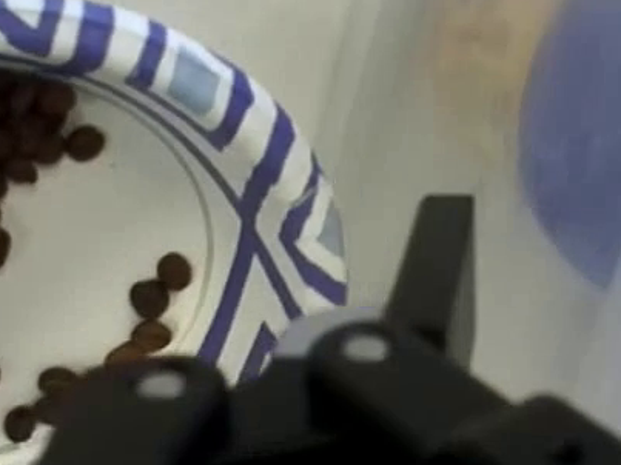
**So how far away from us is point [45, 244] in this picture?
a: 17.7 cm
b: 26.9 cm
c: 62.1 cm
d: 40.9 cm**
b

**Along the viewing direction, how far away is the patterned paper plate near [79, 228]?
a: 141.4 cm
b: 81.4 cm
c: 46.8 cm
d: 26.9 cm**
d

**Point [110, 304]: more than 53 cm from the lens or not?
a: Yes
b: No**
b

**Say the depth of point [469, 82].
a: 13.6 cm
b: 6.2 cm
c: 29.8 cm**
c

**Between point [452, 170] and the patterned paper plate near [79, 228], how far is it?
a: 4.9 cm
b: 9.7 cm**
b

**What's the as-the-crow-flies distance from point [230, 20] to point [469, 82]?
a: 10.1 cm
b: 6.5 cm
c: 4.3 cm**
b

